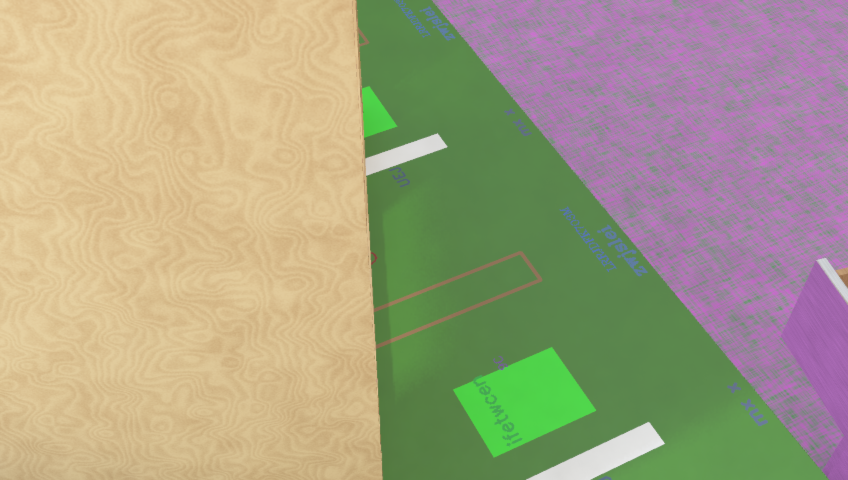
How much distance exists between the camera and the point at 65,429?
51.4cm

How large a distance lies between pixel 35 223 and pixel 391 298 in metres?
0.491

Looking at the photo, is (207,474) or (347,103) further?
(207,474)

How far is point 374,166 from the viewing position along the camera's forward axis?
97.2 cm

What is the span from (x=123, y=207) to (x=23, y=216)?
0.127ft

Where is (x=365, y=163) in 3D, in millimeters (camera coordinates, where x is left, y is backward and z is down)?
(55, -956, -72)

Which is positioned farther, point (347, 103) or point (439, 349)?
point (439, 349)

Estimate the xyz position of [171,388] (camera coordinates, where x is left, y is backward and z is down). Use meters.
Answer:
(0.122, -0.493, 0.072)

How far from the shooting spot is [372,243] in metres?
0.909

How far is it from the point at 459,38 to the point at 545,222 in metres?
0.274

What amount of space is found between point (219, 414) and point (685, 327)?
0.465 meters

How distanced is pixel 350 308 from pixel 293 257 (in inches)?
1.72

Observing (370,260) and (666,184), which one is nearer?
(370,260)

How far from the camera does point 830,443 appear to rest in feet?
5.578

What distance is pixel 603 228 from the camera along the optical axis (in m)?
0.921

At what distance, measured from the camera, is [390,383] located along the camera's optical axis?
0.814m

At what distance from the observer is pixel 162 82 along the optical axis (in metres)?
0.349

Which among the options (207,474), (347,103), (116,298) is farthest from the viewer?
(207,474)

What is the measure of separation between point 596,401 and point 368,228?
0.825ft

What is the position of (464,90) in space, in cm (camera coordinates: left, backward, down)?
(-4.1, -104.3, -15.3)

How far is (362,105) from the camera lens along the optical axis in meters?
1.013

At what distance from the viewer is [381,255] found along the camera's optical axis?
0.900 m

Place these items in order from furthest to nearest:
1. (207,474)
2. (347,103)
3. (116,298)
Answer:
(207,474) > (116,298) > (347,103)
